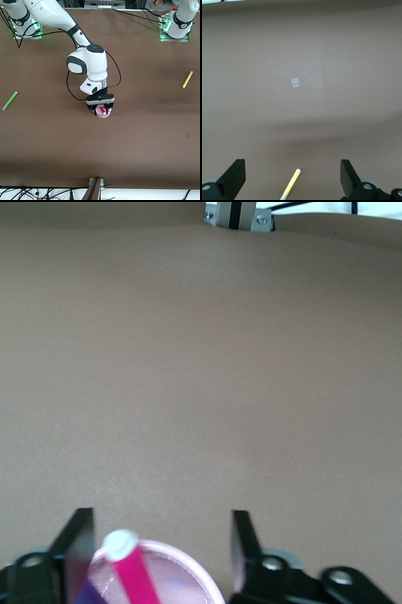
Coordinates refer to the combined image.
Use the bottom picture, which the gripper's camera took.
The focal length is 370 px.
how far ahead along the gripper direction is the holder seen at (192, 578)
Use a full sentence. -> Projected onto the approach axis, the distance from the fingertips to the holder seen at (192, 578) comes to 2.1 centimetres.
up or down in the cam view to aim at the magenta pen seen at (138, 583)
Use a full sentence. -> In the camera picture, the vertical way to aim at the magenta pen seen at (138, 583) is down.
Give me the side offset to the holder seen at (192, 578), measured from the fingertips. Use a full sentence. -> The side offset from the fingertips to the holder seen at (192, 578) works out to 1.2 centimetres right.
Work out how far left or right the magenta pen seen at (138, 583) is from the claw. Use a full sentence. -> To be in line with the magenta pen seen at (138, 583), the fingertips should slide 1.3 centimetres left.
Estimate the vertical offset, in the end effector's frame, from the end-effector axis to the holder seen at (192, 578). Use a full sentence. -> The up/down offset of the holder seen at (192, 578) from the tool axis, in the tool frame, is 3.8 centimetres down.
